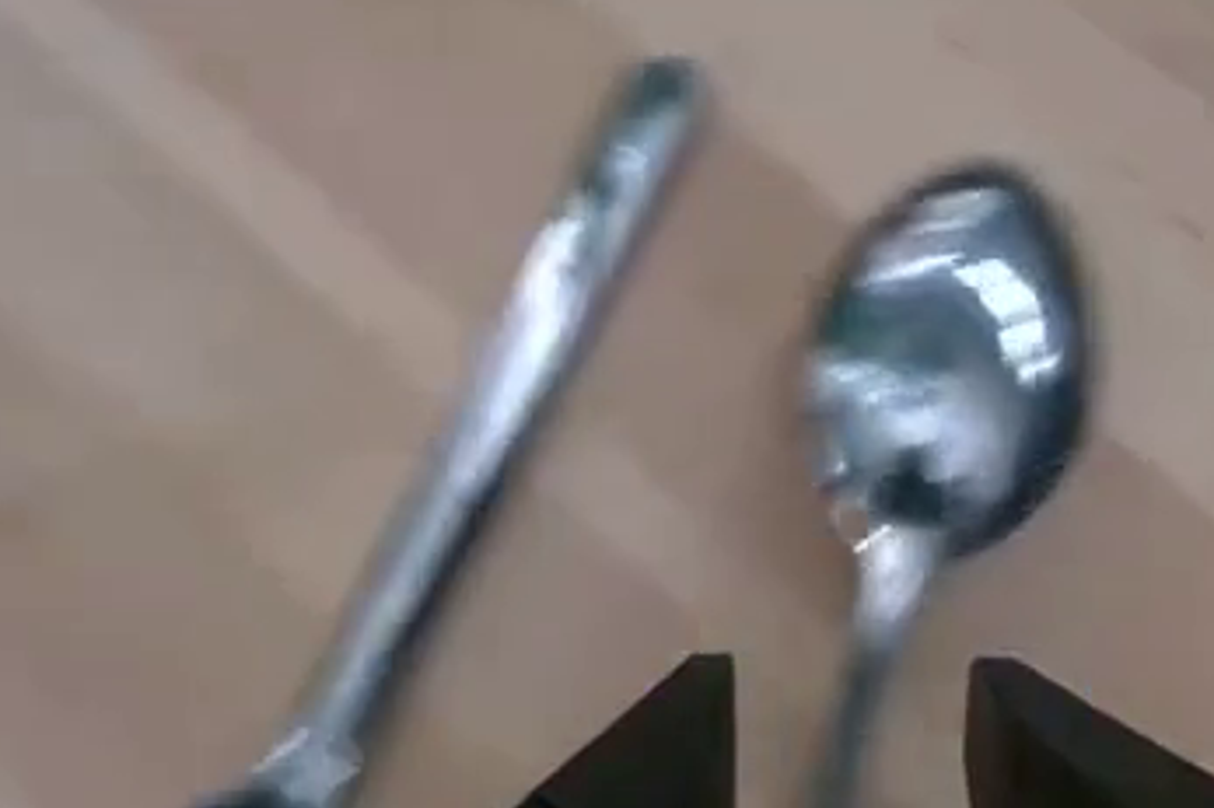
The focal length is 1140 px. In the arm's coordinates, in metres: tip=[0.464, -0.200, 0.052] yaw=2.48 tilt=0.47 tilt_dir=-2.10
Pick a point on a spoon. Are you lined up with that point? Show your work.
Spoon: pixel (939, 369)
Where the gripper would land: (850, 690)
Gap right in the image ≈ 0.013 m
Gap up in the image ≈ 0.045 m
Image right, in the arm's axes = (cos(yaw), sin(yaw)) = (cos(2.48), sin(2.48)) = (-0.789, 0.614)
Image up, in the arm's axes = (-sin(yaw), cos(yaw)) = (-0.614, -0.789)
Move = gap right × image right + gap up × image up = 0.013 × (-0.789, 0.614) + 0.045 × (-0.614, -0.789) = (-0.038, -0.028) m
Goal = tip + move = (0.464, -0.200) + (-0.038, -0.028) = (0.426, -0.228) m
Distance to move = √((-0.038)² + (-0.028)²) = 0.047 m
Lined up (within 0.02 m)? 0.047 ≥ 0.02, so no
